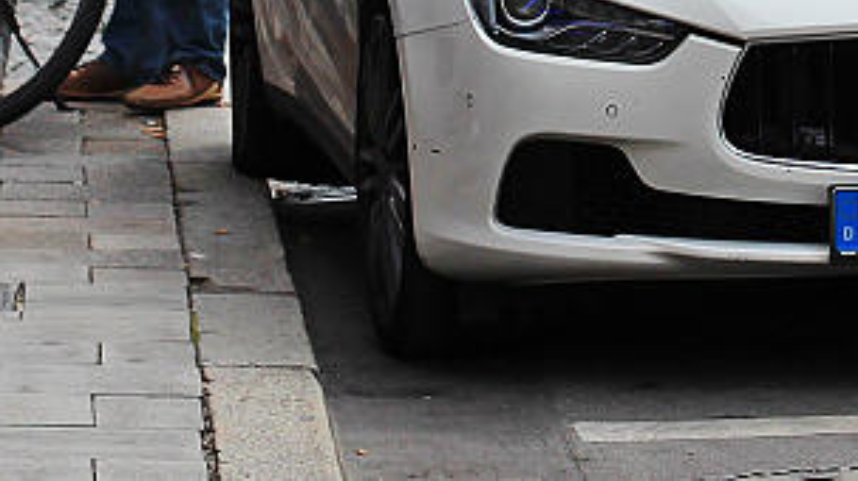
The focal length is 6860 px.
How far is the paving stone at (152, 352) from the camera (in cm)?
1164.6
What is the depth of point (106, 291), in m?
12.572
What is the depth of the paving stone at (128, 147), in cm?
1604.7
